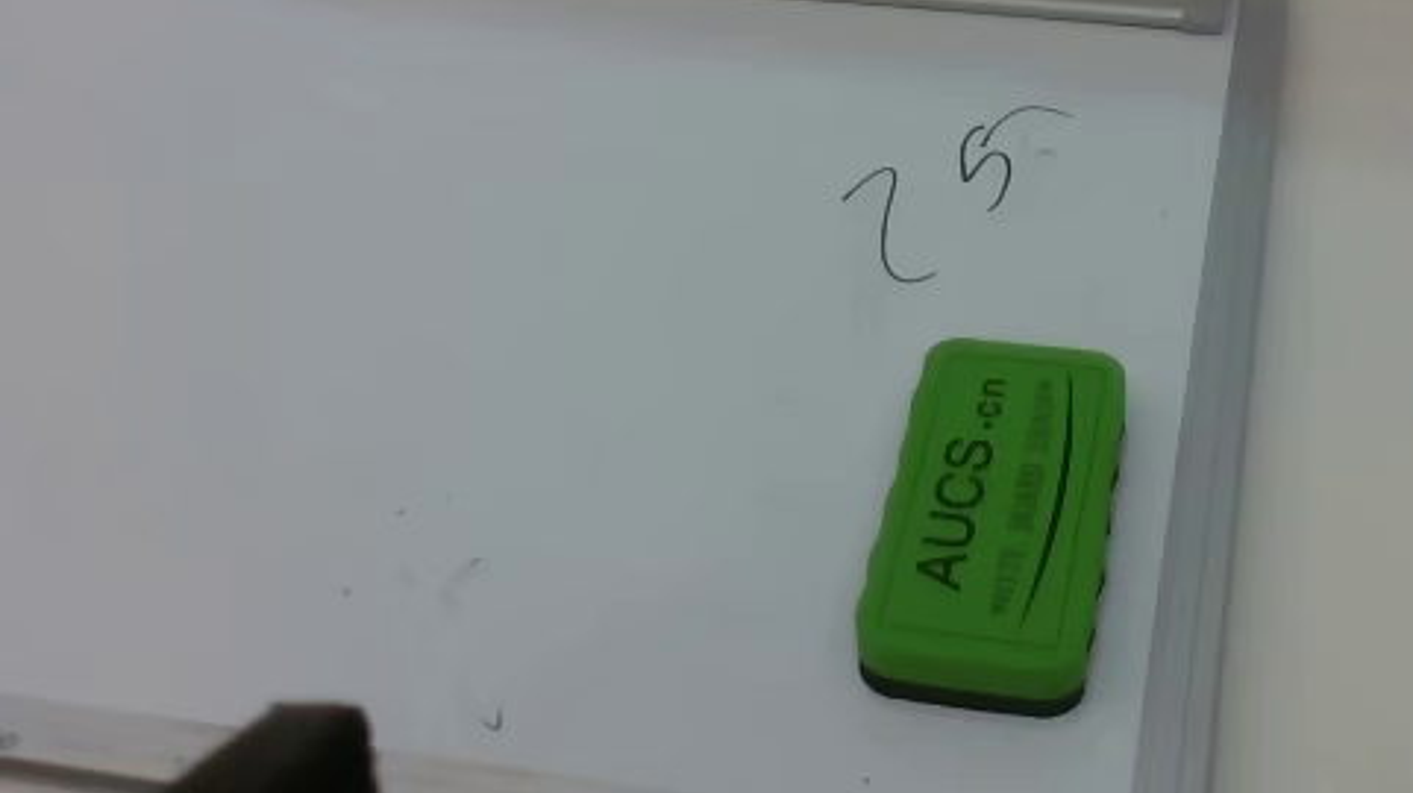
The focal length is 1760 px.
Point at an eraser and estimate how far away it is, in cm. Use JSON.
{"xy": [994, 527], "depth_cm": 44.8}
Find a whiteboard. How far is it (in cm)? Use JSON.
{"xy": [442, 265], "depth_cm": 56.7}
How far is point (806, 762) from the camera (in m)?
0.431
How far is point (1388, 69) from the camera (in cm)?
61.8
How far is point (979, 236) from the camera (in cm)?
56.4
